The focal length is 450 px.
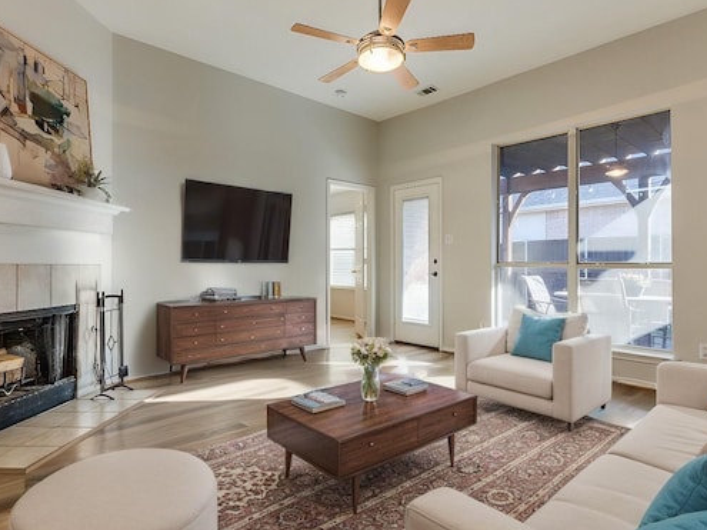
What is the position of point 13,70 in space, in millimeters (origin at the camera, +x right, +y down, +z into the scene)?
(-2283, -1307, 3023)

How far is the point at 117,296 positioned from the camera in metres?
3.86

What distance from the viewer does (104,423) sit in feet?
10.3

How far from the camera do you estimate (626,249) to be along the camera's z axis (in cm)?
423

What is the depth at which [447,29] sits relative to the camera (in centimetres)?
399

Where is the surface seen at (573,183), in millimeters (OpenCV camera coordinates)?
(2264, -839, 4562)

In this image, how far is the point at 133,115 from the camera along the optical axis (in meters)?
4.33

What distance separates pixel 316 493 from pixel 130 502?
46.0 inches

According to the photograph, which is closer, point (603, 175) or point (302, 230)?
point (603, 175)

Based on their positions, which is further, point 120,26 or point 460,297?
point 460,297

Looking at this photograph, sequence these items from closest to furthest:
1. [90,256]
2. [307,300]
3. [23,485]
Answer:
[23,485], [90,256], [307,300]

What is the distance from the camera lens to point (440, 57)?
450 cm

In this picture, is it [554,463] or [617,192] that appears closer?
[554,463]

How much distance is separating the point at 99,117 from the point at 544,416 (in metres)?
4.47

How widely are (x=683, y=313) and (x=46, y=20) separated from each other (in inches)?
223

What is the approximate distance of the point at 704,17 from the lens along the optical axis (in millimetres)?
3665

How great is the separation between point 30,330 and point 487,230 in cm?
444

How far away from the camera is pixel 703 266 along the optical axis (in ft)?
12.2

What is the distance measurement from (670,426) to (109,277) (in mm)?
4319

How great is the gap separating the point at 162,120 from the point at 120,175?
2.33 ft

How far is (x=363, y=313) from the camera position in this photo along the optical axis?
21.9ft

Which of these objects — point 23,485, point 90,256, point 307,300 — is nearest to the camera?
point 23,485

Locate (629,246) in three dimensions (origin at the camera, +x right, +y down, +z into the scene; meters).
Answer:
(2.61, -0.18, 4.21)
